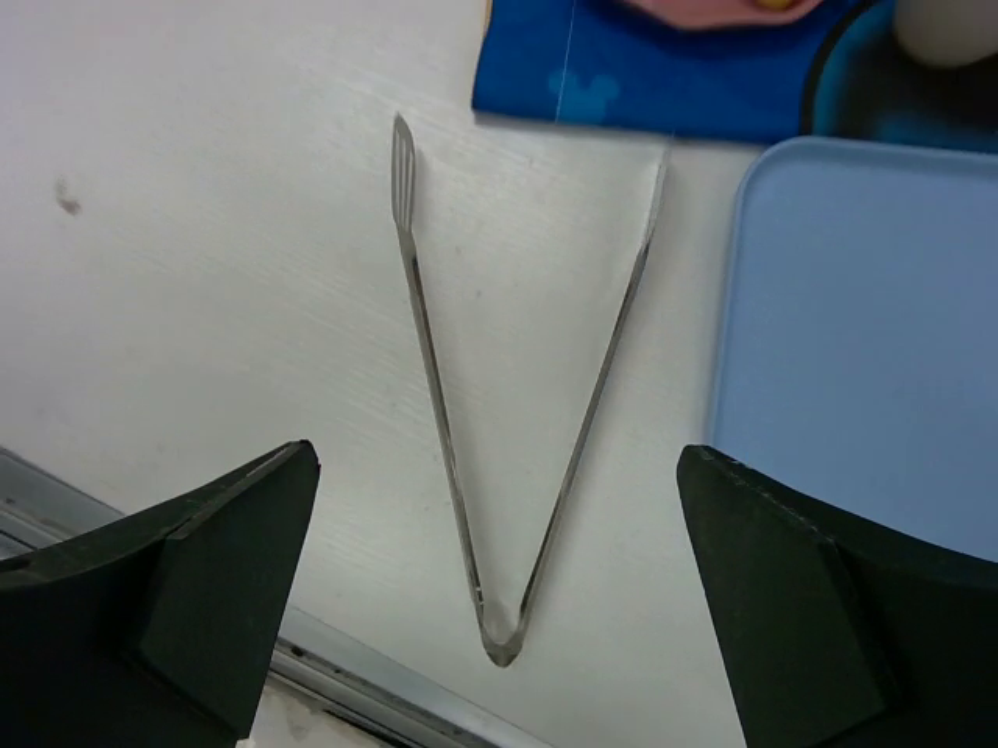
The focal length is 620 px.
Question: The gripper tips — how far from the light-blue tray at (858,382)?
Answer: Close to 238 millimeters.

